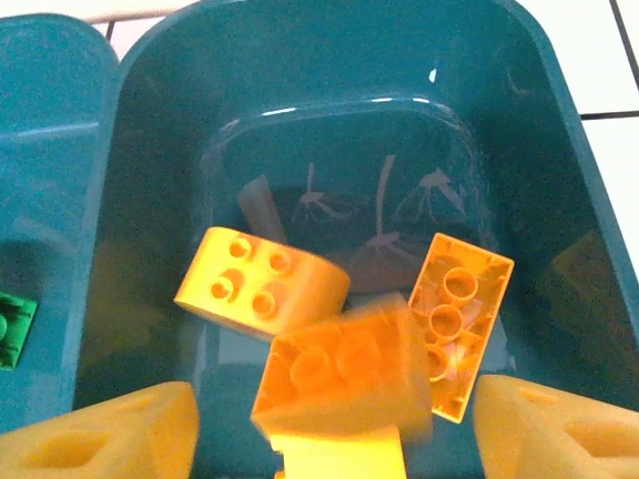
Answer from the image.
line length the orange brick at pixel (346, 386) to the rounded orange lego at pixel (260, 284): 51 millimetres
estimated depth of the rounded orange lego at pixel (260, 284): 156 millimetres
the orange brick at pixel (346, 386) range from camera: 122 millimetres
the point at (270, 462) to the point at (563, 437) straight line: 133 millimetres
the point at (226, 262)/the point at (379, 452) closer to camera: the point at (379, 452)
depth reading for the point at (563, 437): 64 millimetres
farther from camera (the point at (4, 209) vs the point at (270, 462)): the point at (4, 209)
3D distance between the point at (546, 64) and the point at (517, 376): 116 millimetres
